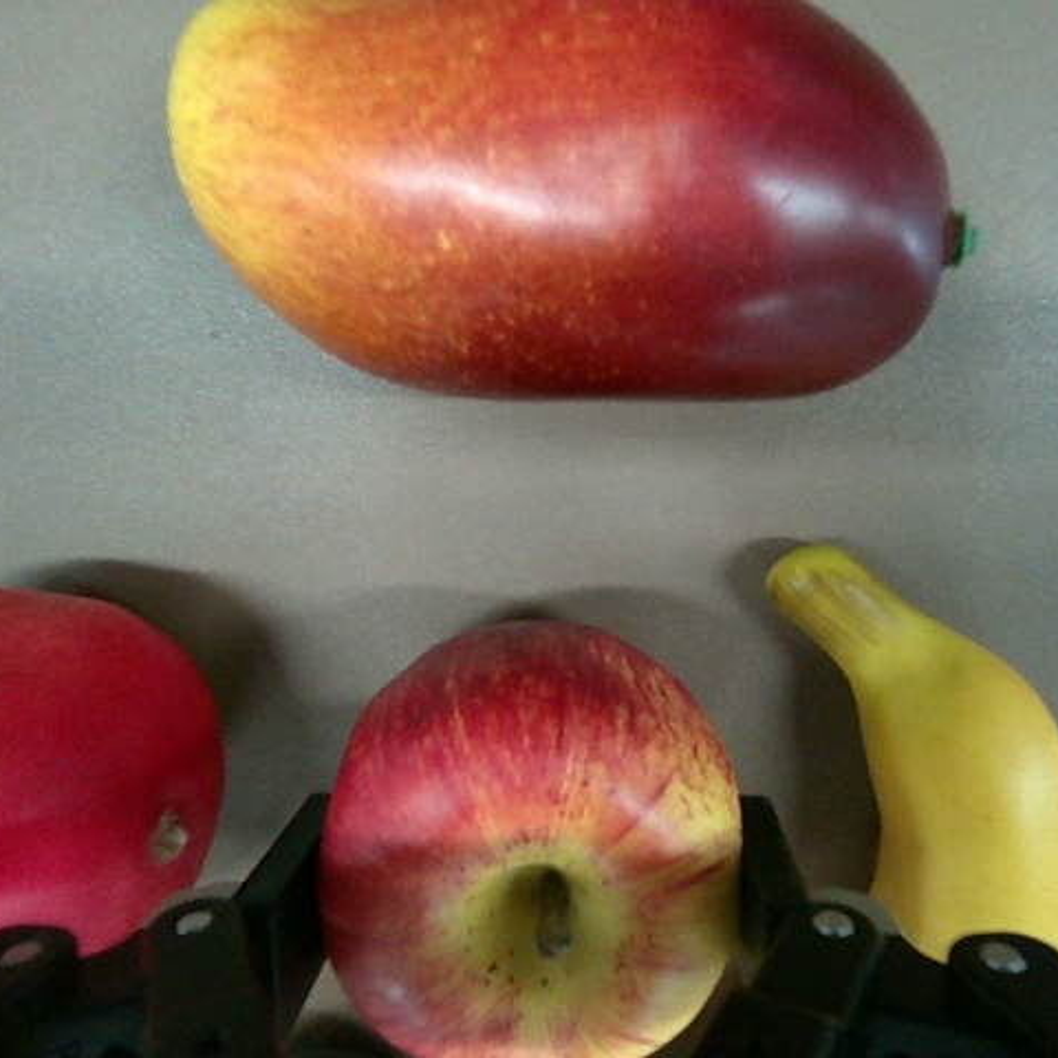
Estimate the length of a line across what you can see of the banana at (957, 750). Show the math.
Actual span: about 3.5 cm
Edge pixels: (874, 779), (1051, 719)
Span in pixels = sqrt((1051 - 874)^2 + (779 - 719)^2) = 187 px
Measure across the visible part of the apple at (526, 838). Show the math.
Actual span: about 6.3 cm
Edge pixels: (325, 838), (739, 838)
Span in pixels = 739 - 325 = 414 px
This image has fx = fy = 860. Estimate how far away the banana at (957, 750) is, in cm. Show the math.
Depth = focal length * actual span / span in pixels = 860 * 3.5 / 187 = 16.1 cm
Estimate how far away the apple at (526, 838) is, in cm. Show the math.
Depth = focal length * actual span / span in pixels = 860 * 6.3 / 414 = 13.1 cm
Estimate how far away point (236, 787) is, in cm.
19.1
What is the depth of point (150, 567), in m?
0.18
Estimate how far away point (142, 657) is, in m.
0.15
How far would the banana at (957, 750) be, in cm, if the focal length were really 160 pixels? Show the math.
Depth = focal length * actual span / span in pixels = 160 * 3.5 / 187 = 3.0 cm
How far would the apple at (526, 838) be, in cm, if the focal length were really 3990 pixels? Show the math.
Depth = focal length * actual span / span in pixels = 3990 * 6.3 / 414 = 60.7 cm
